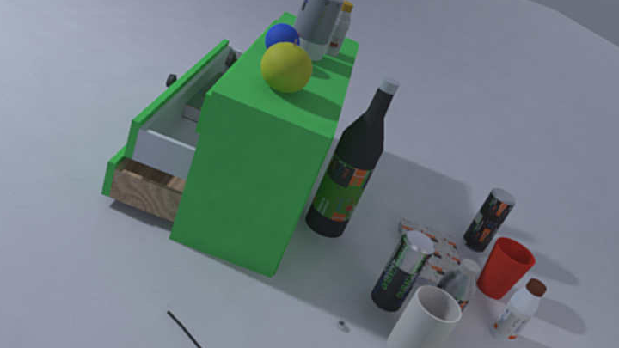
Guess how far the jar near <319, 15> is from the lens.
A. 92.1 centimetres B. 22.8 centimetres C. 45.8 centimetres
A
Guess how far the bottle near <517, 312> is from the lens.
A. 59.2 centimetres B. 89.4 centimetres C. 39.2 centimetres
B
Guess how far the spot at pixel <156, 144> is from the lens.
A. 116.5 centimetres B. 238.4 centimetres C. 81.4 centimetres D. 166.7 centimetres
C
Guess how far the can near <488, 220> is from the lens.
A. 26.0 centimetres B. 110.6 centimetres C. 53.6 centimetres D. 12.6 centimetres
B
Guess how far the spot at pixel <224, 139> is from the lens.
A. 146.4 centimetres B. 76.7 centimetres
B
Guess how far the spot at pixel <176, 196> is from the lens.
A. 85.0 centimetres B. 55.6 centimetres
A
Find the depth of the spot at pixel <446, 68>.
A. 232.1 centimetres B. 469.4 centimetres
A
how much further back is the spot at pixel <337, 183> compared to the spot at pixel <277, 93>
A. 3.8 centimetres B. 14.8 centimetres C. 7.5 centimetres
B
